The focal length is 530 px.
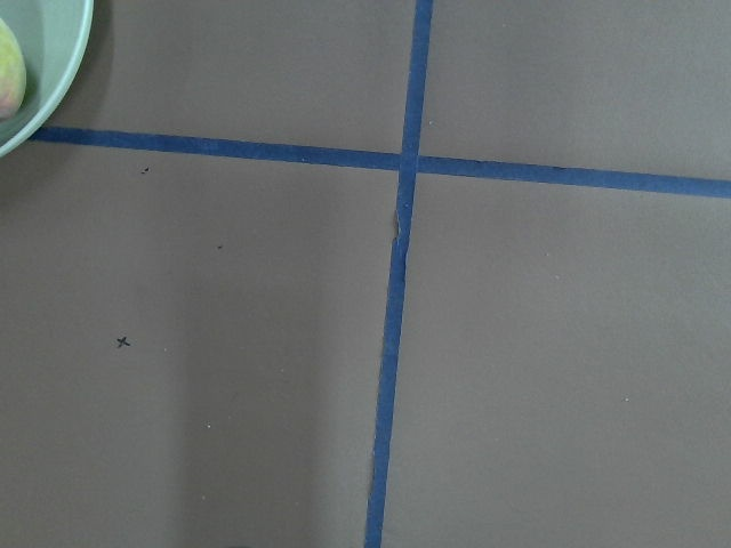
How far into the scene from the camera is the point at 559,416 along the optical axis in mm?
331

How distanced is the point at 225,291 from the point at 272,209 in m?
0.060

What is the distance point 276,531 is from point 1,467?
0.185 meters

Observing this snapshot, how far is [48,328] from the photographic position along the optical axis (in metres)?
0.337

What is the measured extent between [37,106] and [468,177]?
0.866 ft

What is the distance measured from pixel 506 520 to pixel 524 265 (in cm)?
16.2

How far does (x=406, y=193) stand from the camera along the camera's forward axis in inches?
12.91

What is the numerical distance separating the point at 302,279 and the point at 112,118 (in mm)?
156

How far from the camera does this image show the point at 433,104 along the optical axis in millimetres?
325

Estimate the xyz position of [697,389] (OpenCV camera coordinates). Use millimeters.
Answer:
(207, 74, 328)

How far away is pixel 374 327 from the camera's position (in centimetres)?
33.2

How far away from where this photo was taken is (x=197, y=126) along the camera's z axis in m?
0.330

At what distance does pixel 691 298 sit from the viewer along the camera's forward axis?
32.6cm

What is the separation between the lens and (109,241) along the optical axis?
33.4cm

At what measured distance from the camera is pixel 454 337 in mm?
331

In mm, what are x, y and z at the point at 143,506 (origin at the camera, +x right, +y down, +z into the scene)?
(-144, 152, 341)

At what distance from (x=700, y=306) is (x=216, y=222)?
30.6 cm

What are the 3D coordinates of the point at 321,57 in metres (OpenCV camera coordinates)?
(-0.027, -0.133, 0.326)
